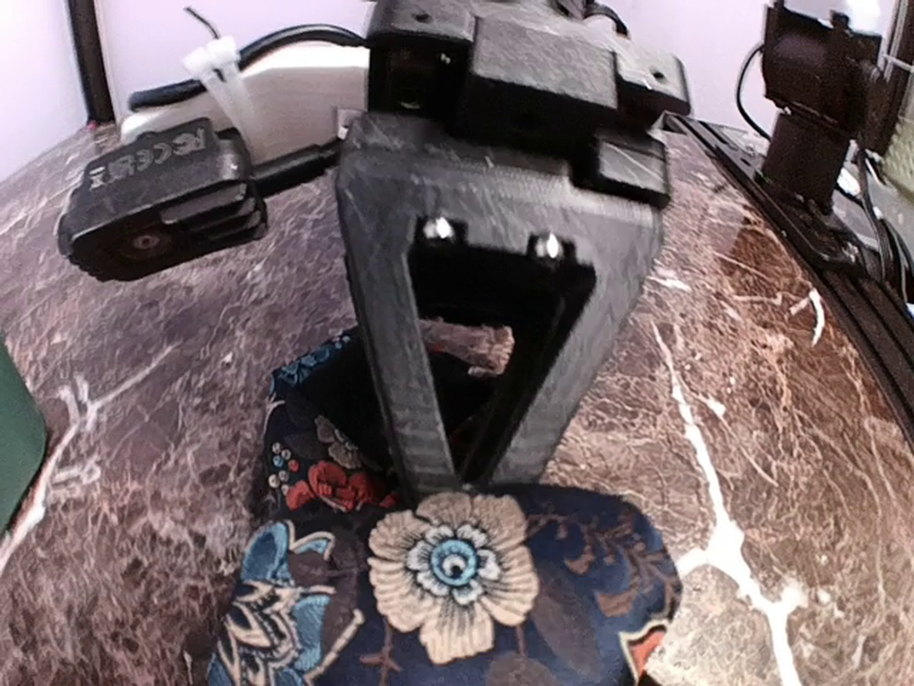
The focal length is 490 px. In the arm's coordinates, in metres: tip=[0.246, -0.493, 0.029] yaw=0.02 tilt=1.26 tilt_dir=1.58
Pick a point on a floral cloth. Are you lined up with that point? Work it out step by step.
Floral cloth: pixel (519, 585)
Where the gripper would land if lowered straight down: (456, 605)
Offset right in the picture ≈ 0.008 m
Offset up in the picture ≈ -0.006 m, ignoring height (the point only appears above the landing spot because of the viewpoint)
Picture right, in the arm's axes = (cos(yaw), sin(yaw)) = (cos(0.02), sin(0.02)) = (1.000, 0.020)
Picture up, in the arm's axes = (-sin(yaw), cos(yaw)) = (-0.020, 1.000)
Move = offset right · picture right + offset up · picture up = 0.008 · (1.000, 0.020) + (-0.006) · (-0.020, 1.000) = (0.008, -0.006) m
Target = tip + move = (0.246, -0.493) + (0.008, -0.006) = (0.254, -0.499) m
Length of the move = √(0.008² + (-0.006)²) = 0.010 m
Lined up (within 0.02 m)? 0.010 < 0.02, so yes
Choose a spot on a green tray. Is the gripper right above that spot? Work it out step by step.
Green tray: pixel (23, 435)
Where the gripper would land if lowered straight down: (456, 605)
Offset right in the picture ≈ -0.140 m
Offset up in the picture ≈ 0.035 m
Picture right, in the arm's axes = (cos(yaw), sin(yaw)) = (cos(0.02), sin(0.02)) = (1.000, 0.020)
Picture up, in the arm's axes = (-sin(yaw), cos(yaw)) = (-0.020, 1.000)
Move = offset right · picture right + offset up · picture up = -0.140 · (1.000, 0.020) + 0.035 · (-0.020, 1.000) = (-0.141, 0.032) m
Target = tip + move = (0.246, -0.493) + (-0.141, 0.032) = (0.105, -0.461) m
Length of the move = √((-0.141)² + 0.032²) = 0.145 m
Lined up (within 0.02 m)? 0.145 ≥ 0.02, so no
